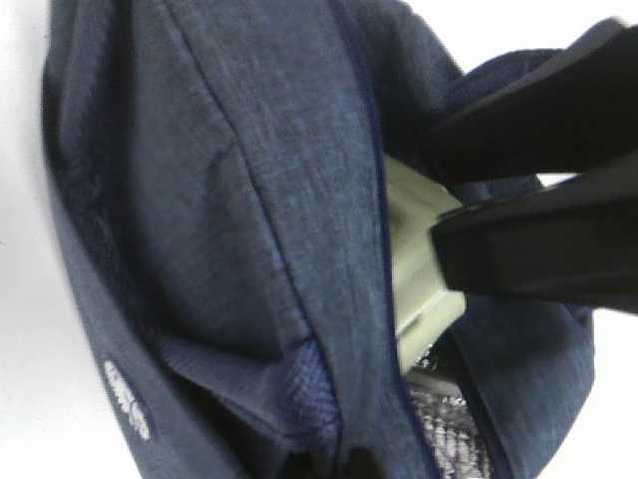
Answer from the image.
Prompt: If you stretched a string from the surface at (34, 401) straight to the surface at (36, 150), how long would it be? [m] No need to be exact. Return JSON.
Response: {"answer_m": 0.14}

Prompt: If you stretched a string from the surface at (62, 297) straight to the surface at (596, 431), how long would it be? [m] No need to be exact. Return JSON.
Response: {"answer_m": 0.40}

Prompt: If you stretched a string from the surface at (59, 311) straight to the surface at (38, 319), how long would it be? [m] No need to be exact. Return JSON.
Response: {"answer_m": 0.01}

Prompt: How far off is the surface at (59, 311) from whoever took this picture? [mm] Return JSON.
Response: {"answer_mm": 275}

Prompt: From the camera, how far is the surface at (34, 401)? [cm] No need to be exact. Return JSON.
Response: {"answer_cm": 26}

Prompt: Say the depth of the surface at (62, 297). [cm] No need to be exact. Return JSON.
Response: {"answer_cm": 28}

